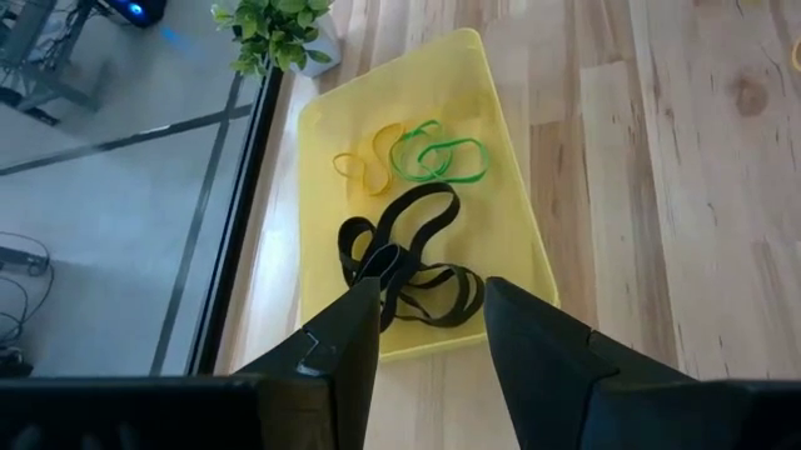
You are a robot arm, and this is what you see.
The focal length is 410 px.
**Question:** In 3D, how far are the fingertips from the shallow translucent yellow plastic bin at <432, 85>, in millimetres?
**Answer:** around 323mm

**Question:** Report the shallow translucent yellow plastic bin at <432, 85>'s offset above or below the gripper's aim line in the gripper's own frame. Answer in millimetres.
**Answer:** 52mm up

